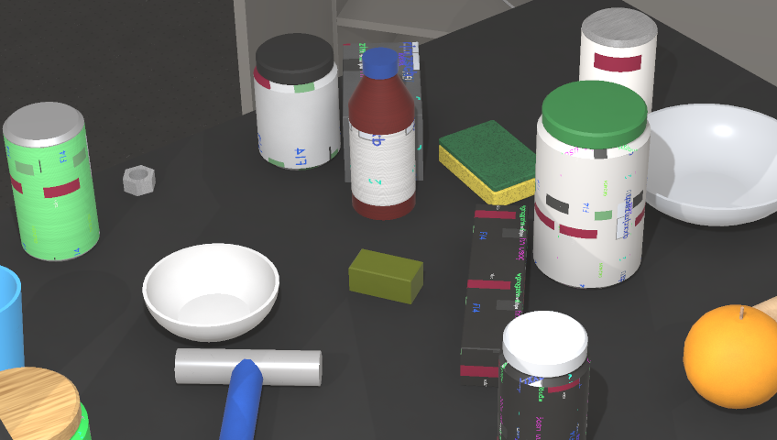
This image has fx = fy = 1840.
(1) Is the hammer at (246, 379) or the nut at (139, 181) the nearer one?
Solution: The hammer, it seems.
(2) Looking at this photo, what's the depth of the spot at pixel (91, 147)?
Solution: Somewhere near 11 feet.
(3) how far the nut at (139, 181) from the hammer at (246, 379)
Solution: Around 1 foot, point to point.
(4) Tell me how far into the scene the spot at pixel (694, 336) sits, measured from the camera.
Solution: Close to 4 feet.
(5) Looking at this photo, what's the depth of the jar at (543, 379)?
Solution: Roughly 4 feet from the viewpoint.
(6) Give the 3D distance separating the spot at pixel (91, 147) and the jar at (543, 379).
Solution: Approximately 7 feet.
